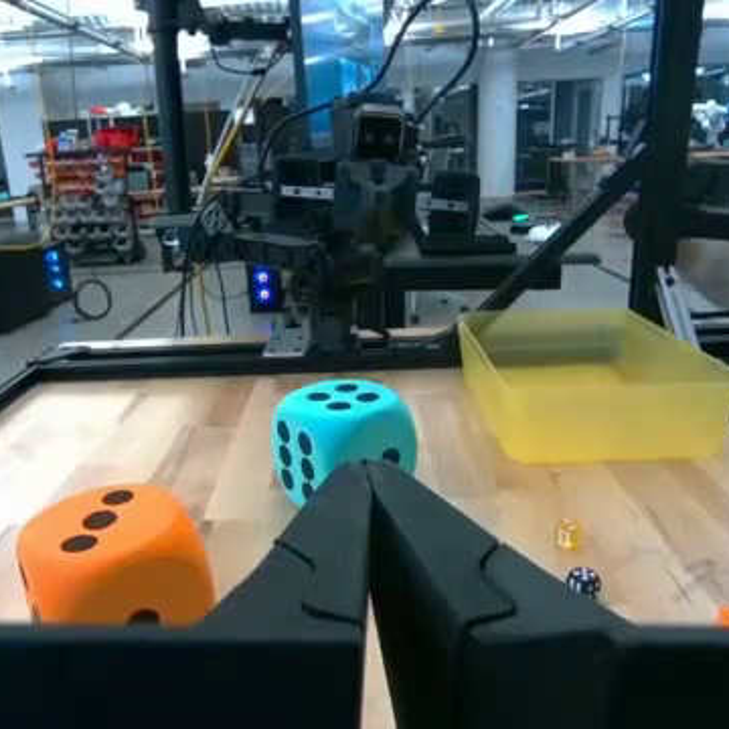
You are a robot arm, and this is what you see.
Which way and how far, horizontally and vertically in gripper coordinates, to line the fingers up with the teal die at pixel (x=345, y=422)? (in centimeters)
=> 1.4 centimeters right, 12.6 centimeters down
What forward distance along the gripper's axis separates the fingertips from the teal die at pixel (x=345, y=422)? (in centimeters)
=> Approximately 30.4 centimeters
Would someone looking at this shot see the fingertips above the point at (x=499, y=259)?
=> Nope
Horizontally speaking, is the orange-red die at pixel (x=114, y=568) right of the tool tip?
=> Nope
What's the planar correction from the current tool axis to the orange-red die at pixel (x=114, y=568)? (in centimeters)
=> 9.8 centimeters left, 13.0 centimeters down
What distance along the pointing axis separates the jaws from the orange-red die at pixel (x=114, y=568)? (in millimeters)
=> Approximately 152 millimeters
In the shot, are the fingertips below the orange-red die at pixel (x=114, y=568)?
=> Nope
